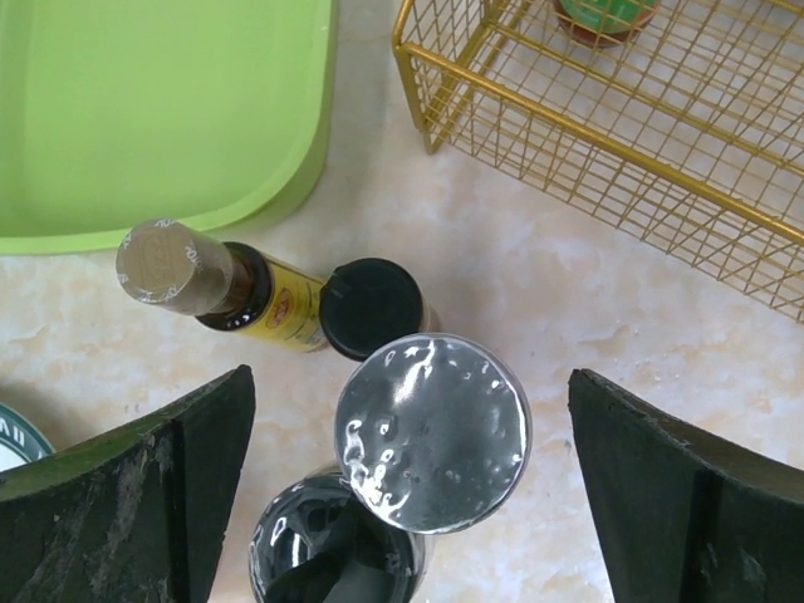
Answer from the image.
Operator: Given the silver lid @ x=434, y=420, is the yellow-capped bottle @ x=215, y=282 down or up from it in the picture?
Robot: Up.
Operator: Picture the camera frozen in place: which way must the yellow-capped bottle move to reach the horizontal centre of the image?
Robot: Right.
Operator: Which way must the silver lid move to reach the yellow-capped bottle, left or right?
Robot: Left.
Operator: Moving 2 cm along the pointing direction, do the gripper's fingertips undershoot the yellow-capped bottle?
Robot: Yep.
